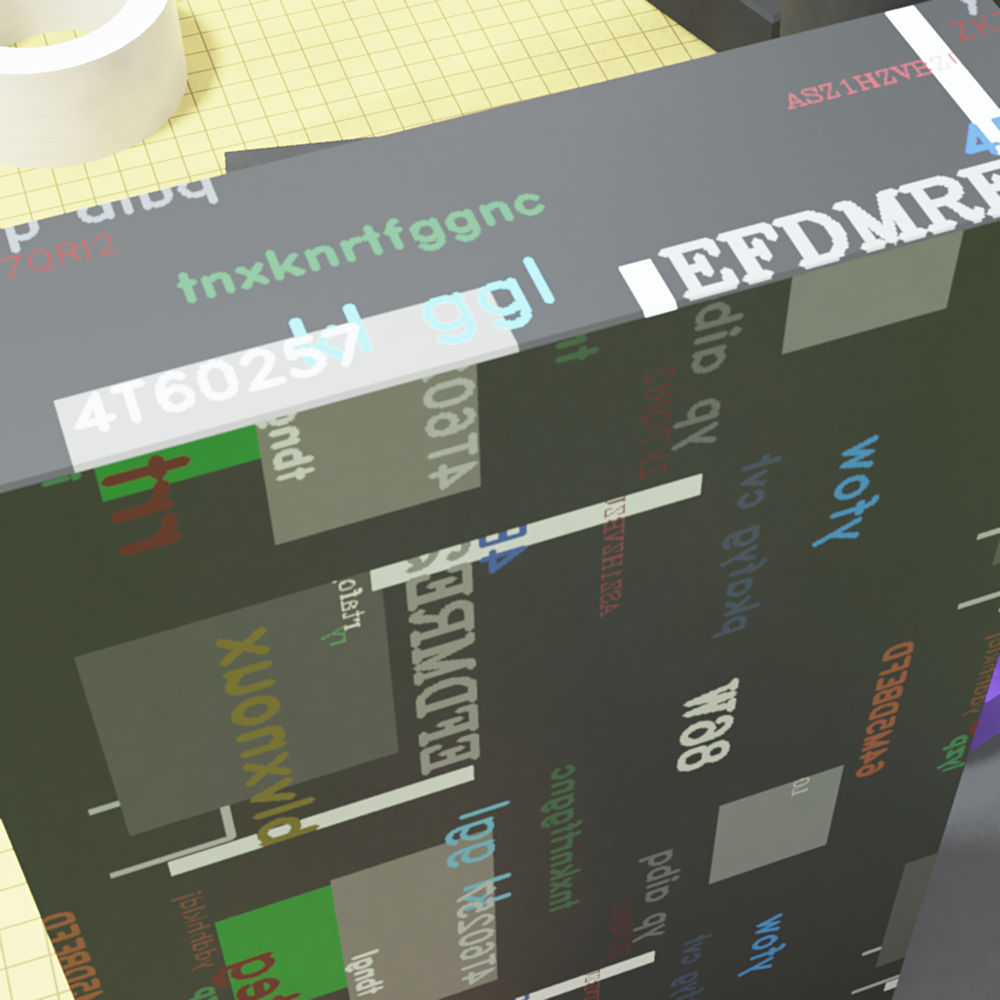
Question: Which of point 159,61 or point 326,972 is the shorter distance from the camera?
Answer: Point 326,972.

Question: Which of point 761,937 or point 48,843 is the shorter distance from the camera?
Answer: Point 48,843.

Question: Which of point 182,185 or point 675,858 is the shorter distance from the camera?
Answer: Point 182,185.

Question: From this vantage point, how far off is point 983,683? I need it in millimetres.
Answer: It's about 435 millimetres away.

